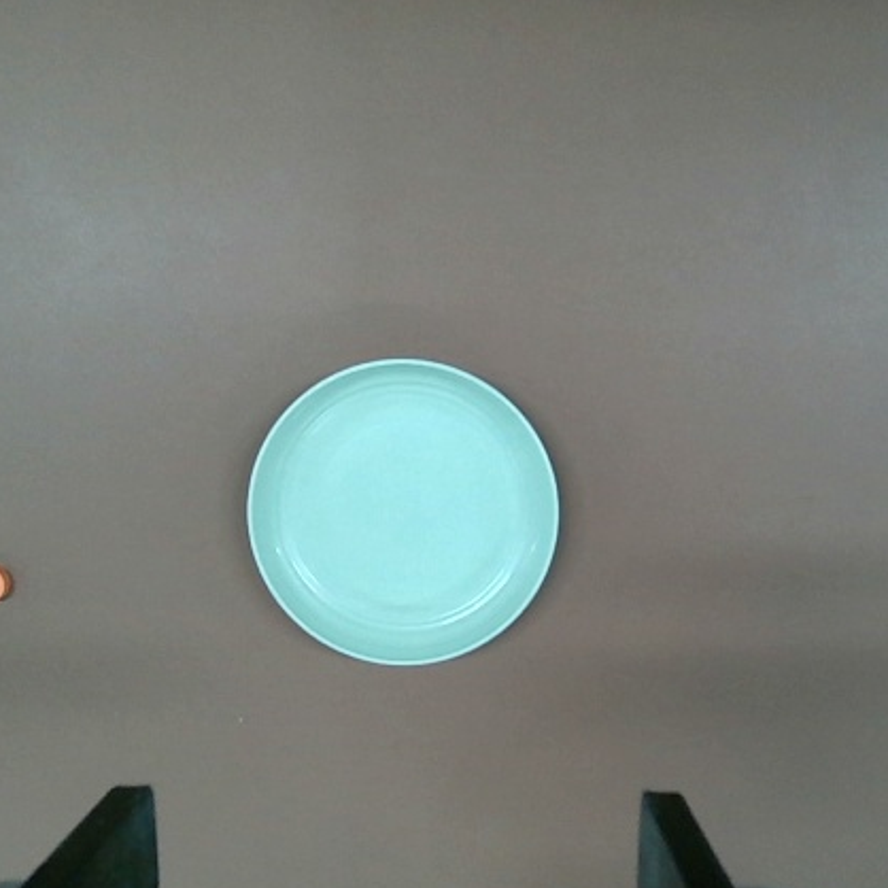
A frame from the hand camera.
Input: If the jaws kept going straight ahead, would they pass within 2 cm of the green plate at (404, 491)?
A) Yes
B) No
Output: B
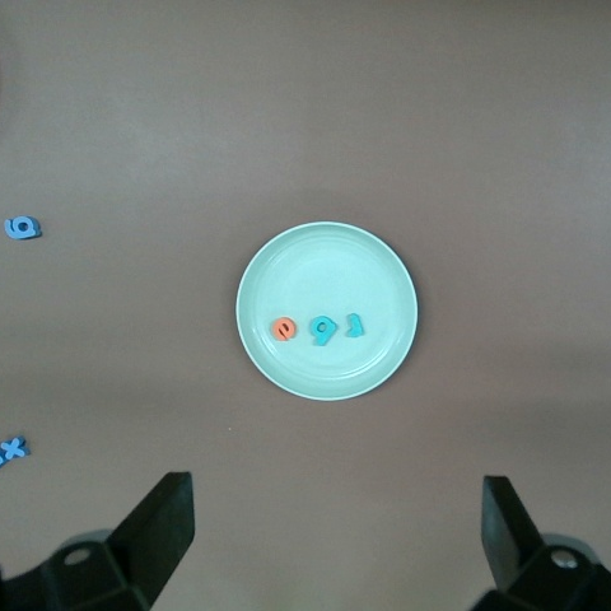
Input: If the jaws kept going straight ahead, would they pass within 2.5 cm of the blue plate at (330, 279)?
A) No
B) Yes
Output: A
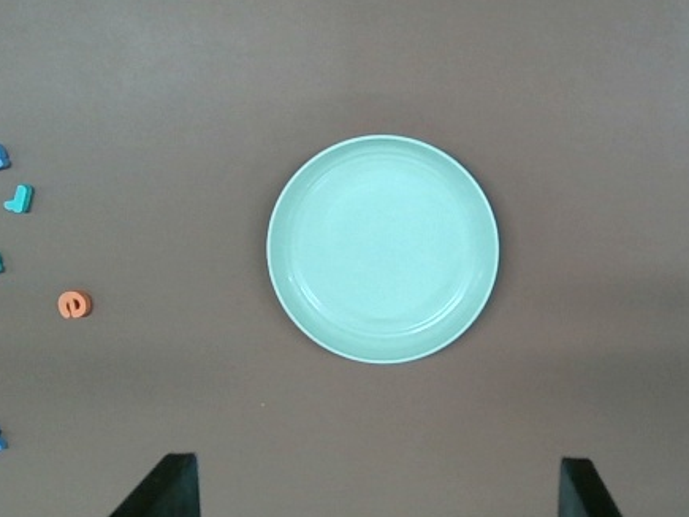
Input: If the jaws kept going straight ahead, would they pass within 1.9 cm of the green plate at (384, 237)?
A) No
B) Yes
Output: A
